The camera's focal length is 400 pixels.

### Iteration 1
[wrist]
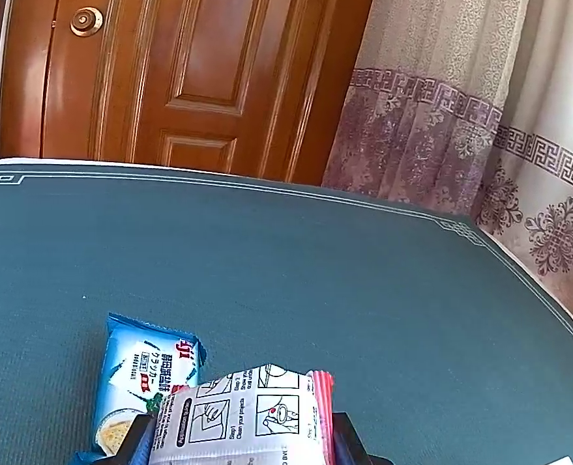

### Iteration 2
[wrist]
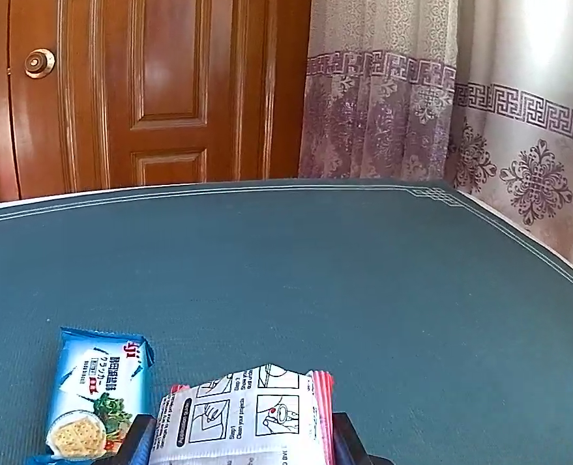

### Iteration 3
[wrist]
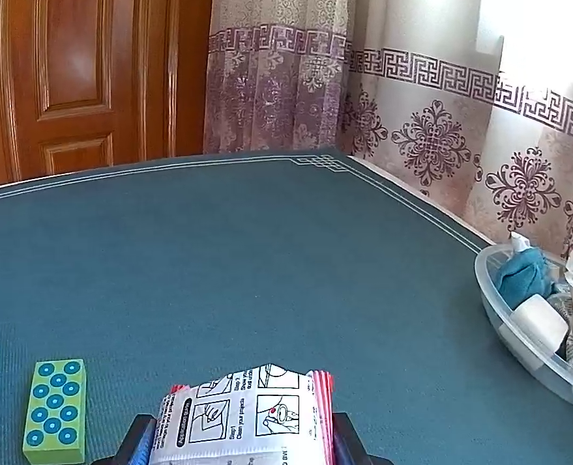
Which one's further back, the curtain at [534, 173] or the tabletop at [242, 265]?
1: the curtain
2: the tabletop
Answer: 1
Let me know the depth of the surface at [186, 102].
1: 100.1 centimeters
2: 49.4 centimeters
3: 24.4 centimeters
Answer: 1
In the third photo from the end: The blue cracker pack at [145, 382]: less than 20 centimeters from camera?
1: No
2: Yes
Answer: 2
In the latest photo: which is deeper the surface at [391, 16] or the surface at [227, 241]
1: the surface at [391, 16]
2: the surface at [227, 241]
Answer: 1
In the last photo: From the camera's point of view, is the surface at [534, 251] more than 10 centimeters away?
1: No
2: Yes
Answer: 2
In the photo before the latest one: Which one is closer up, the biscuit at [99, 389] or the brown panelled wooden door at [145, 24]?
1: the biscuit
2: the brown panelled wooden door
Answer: 1
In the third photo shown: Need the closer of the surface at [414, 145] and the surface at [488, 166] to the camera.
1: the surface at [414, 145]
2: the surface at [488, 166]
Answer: 2
